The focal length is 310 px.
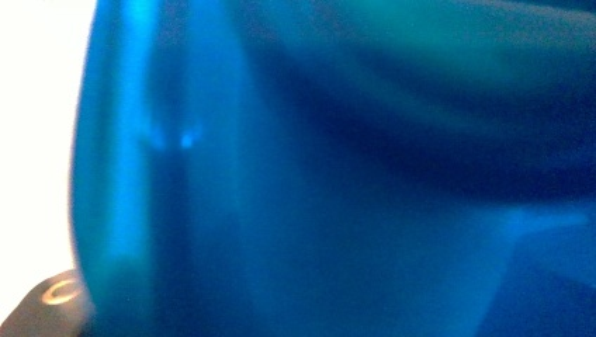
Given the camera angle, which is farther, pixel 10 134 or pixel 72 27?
pixel 72 27

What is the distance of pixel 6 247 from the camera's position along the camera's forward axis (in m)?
0.176

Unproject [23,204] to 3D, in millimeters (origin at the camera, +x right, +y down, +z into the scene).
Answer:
(-168, 22, 185)

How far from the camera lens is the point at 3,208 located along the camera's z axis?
0.184 meters

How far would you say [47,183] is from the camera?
189 millimetres

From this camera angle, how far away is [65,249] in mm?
174

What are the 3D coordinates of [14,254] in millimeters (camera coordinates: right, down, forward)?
(-163, 49, 174)

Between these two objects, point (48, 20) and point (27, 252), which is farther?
point (48, 20)

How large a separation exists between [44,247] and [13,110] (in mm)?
106

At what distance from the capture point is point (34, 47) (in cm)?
23.0

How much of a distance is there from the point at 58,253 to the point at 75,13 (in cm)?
19.0

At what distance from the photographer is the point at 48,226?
0.179 metres

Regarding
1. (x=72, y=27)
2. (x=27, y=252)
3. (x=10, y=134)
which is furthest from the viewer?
(x=72, y=27)

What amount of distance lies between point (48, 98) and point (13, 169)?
0.175ft

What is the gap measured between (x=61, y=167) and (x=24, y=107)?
0.195 feet

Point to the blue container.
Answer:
[316, 174]

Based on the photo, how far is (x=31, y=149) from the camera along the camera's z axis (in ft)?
0.651

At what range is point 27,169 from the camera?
193mm
